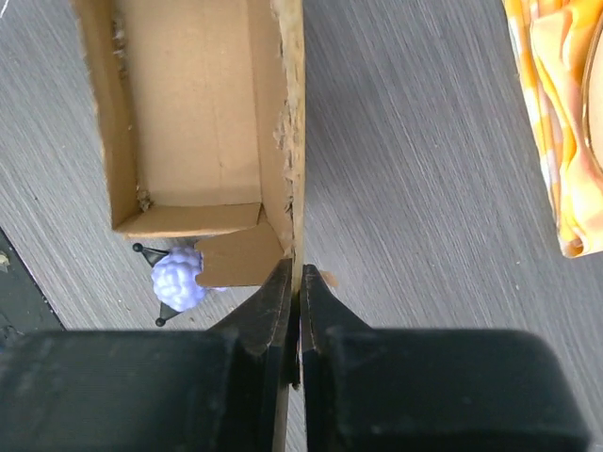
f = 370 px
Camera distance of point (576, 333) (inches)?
roughly 12.4 inches
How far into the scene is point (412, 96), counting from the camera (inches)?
roughly 10.9 inches
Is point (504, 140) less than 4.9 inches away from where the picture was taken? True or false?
false
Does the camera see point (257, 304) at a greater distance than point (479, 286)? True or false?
false
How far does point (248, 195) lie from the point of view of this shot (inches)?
roughly 10.9 inches
